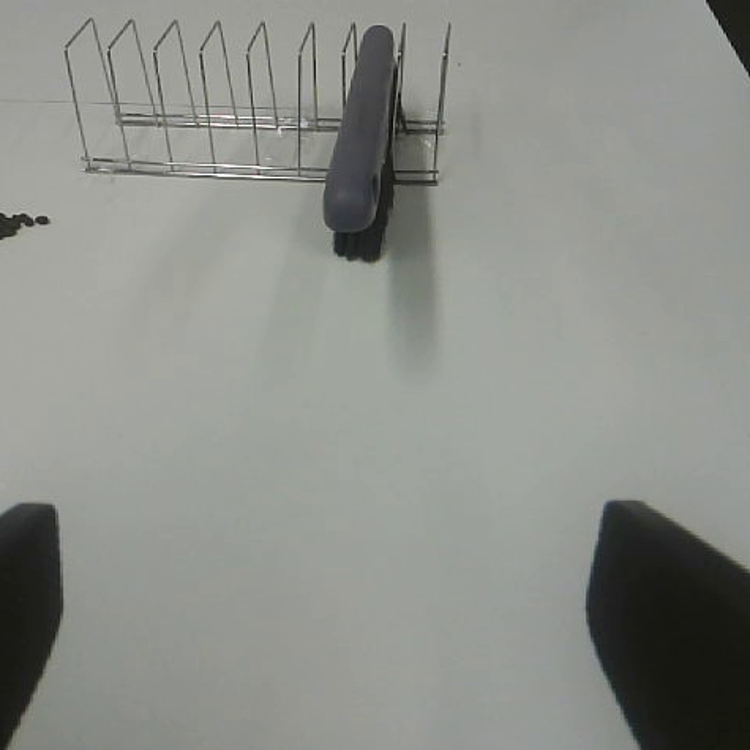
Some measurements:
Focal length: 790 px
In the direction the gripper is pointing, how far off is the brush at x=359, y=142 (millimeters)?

373 mm.

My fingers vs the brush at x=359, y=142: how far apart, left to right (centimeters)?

Right: 2.7 cm.

